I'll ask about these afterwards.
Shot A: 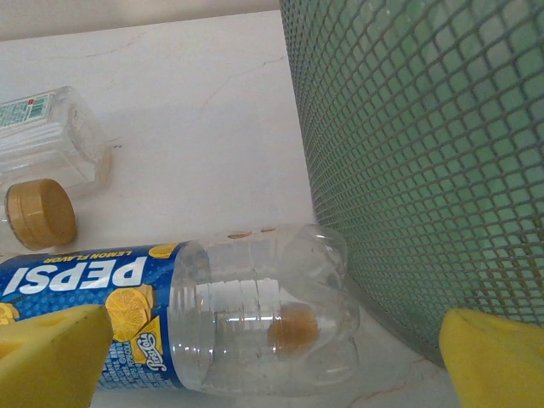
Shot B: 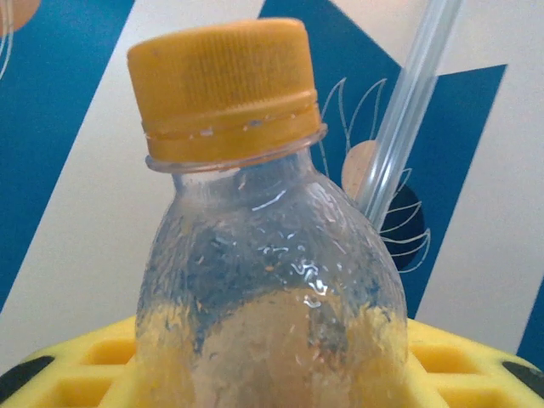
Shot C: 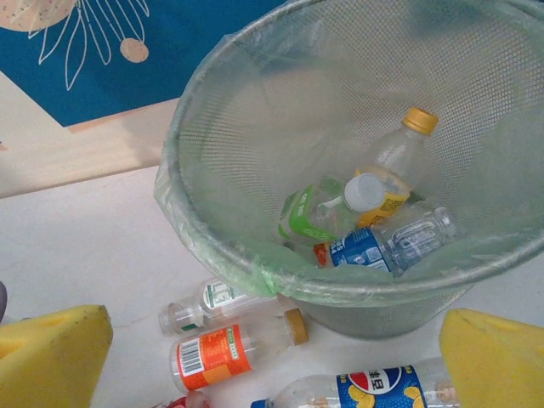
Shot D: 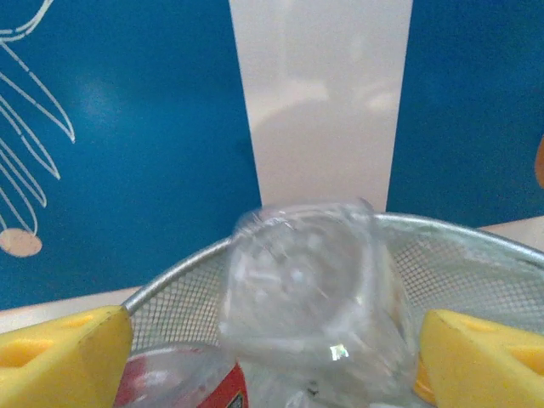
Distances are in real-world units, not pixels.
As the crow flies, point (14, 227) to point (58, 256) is 1.8 inches.
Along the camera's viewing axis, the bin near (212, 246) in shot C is 7.0 inches out.
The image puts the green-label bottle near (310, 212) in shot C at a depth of 13.4 inches.
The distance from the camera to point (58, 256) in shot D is 12.6 inches.
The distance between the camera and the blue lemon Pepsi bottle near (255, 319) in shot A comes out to 4.3 inches.
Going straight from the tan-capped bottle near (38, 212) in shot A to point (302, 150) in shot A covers 6.4 inches.
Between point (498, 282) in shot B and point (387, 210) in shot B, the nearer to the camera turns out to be point (498, 282) in shot B.
